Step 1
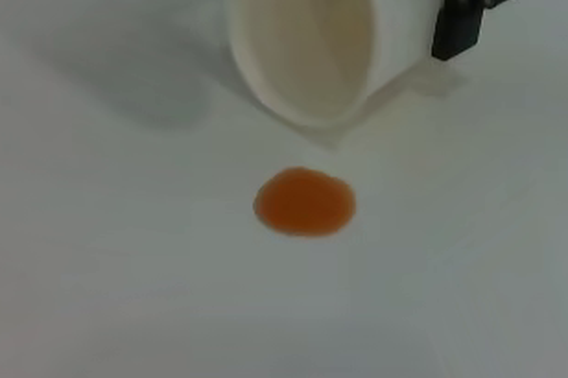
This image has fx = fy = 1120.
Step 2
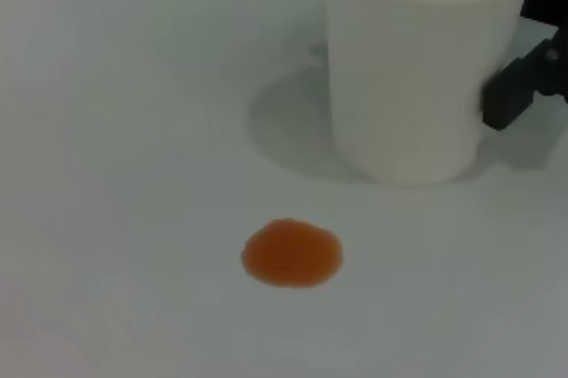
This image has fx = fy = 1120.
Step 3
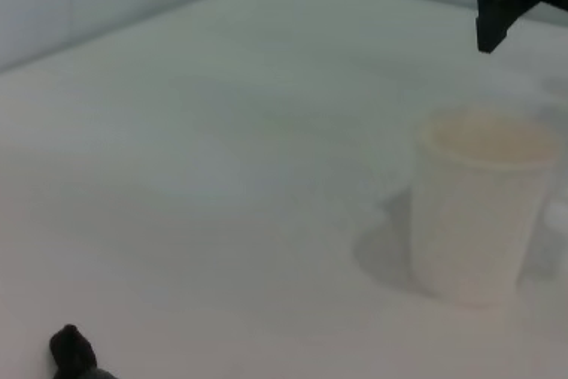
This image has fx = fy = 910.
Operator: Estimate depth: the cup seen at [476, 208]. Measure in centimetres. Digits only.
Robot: 42.4
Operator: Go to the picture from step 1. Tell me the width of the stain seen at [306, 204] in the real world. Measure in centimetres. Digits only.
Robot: 3.2
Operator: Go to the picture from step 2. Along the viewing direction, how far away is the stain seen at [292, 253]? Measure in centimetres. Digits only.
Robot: 35.8
